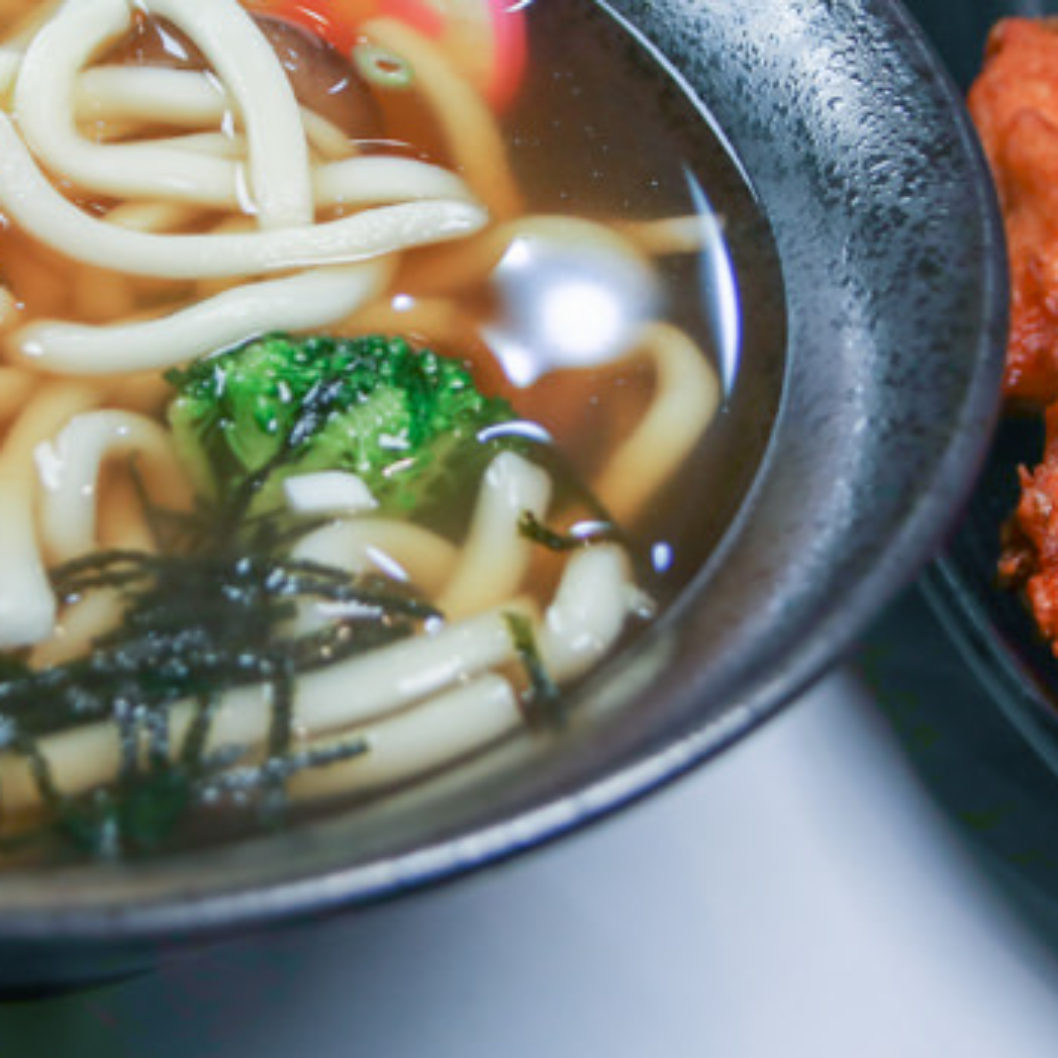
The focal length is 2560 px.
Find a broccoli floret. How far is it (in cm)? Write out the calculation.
Location: (331, 419)
Edge pixels: (168, 416), (510, 419)
Apparent span = √((510 − 168)² + (419 − 416)²) = 342 px
True span ≈ 3.9 cm
Depth = focal length × true span / apparent span = 2560 × 3.9 / 342 = 29.2 cm
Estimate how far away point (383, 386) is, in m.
0.294
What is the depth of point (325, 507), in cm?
28.9
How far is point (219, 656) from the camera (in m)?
0.272
